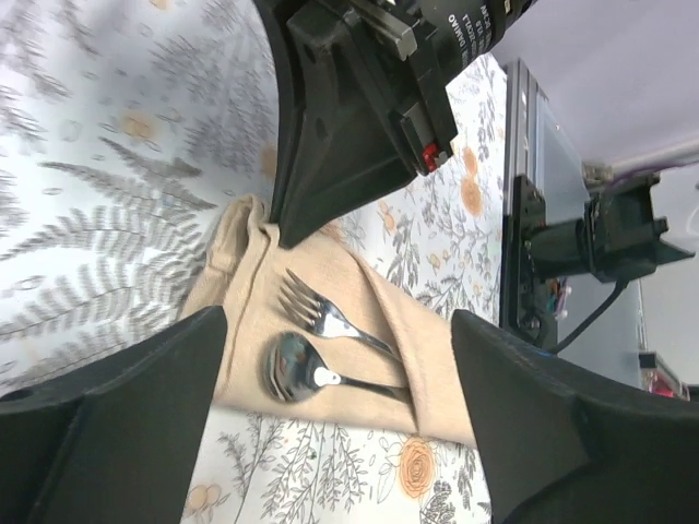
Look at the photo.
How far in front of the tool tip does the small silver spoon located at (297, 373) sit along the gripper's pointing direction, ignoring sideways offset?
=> 18 millimeters
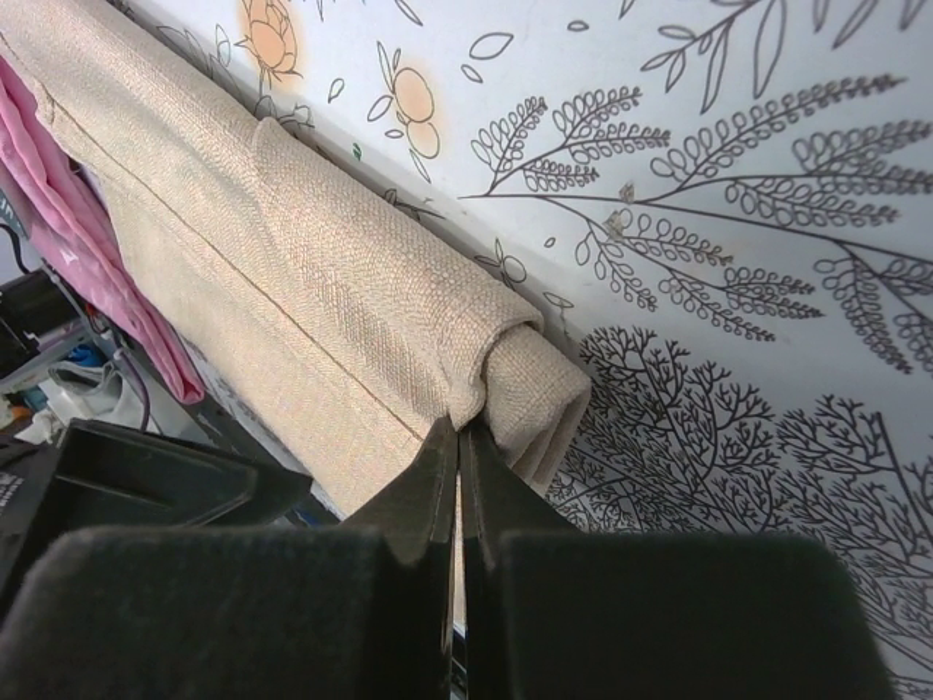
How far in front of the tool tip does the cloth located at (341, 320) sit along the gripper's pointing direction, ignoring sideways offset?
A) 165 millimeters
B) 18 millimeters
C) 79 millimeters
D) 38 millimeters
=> B
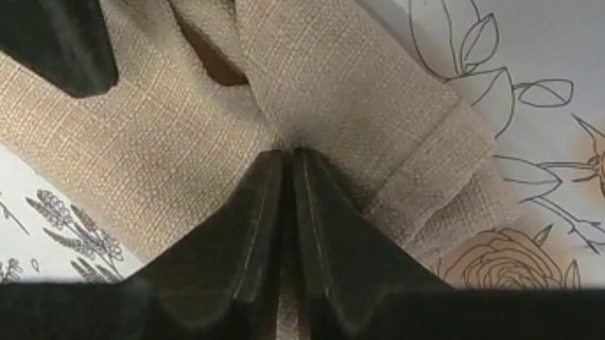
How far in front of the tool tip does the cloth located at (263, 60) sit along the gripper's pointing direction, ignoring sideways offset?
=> 8 millimeters
